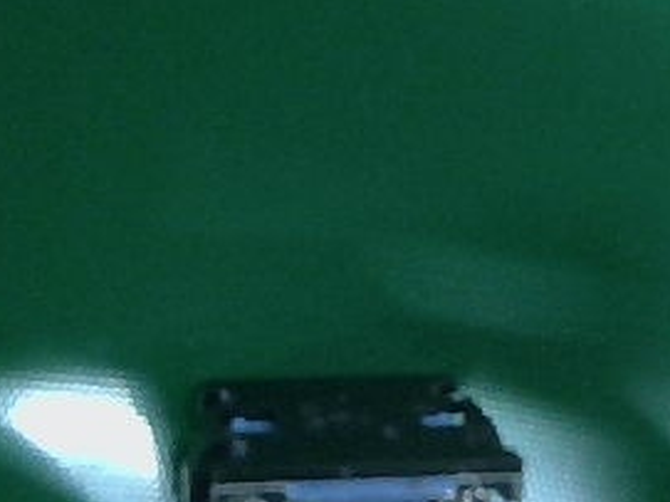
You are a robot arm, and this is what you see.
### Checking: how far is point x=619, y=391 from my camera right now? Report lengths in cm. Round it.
15 centimetres

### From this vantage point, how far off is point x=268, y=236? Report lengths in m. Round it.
0.14 metres

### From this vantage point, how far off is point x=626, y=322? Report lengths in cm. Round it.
15 centimetres

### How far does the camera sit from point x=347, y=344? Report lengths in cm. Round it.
14 centimetres

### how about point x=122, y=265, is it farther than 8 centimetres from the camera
Yep

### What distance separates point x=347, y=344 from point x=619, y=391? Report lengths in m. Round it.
0.04 metres

